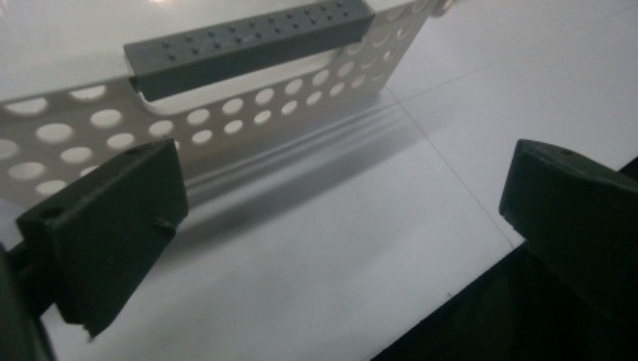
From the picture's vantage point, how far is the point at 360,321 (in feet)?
0.470

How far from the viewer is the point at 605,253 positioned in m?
0.064

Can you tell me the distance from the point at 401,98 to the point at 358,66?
60 mm

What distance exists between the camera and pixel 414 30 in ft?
0.523

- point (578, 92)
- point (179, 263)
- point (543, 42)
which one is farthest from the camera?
point (543, 42)

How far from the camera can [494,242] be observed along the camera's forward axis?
0.175m

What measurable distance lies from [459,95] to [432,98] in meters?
0.022

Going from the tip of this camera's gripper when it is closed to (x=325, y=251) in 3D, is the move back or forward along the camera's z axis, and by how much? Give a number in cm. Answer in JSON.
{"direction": "forward", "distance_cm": 4.7}

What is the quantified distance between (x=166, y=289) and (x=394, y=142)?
0.459 feet

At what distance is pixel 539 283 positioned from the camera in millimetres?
168

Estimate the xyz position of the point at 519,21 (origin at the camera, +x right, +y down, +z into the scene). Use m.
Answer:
(0.171, -0.135, 0.275)

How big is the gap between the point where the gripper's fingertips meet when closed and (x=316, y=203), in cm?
6.0

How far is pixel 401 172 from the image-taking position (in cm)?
18.4

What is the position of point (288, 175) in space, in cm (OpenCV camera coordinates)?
(-1.6, -0.3, 16.9)

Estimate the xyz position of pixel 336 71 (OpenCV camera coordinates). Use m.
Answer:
(0.008, -0.051, 0.152)

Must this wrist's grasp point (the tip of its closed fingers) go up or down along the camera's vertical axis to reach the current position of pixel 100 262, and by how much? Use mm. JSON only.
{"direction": "down", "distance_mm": 20}

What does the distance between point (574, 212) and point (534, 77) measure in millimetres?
225

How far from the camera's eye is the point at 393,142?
0.192 meters

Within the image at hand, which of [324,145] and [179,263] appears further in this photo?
[324,145]

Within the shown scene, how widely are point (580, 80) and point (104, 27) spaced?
0.337 meters

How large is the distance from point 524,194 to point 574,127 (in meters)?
0.202

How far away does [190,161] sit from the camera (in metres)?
0.160

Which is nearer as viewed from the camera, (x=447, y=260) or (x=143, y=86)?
(x=143, y=86)

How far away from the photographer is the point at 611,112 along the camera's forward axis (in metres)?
0.245

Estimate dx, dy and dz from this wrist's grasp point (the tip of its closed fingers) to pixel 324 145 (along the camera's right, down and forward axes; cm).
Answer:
(-0.2, -1.5, 7.5)

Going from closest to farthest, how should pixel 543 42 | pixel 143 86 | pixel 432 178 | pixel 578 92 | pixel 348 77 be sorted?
pixel 143 86 → pixel 348 77 → pixel 432 178 → pixel 578 92 → pixel 543 42

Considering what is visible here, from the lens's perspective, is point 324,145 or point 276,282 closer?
point 276,282
